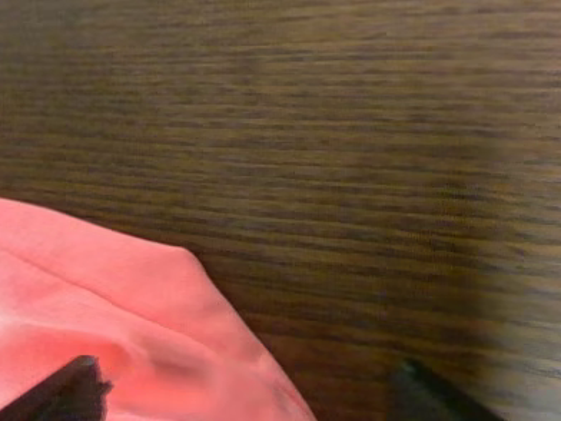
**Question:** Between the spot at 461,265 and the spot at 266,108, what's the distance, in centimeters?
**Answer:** 5.6 centimeters

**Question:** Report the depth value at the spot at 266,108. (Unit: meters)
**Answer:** 0.112 meters

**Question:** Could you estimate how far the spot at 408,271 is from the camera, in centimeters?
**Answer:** 10.2 centimeters

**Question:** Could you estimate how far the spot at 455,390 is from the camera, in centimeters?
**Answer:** 7.9 centimeters

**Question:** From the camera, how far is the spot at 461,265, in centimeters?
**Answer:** 9.9 centimeters

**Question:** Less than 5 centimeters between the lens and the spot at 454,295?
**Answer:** No

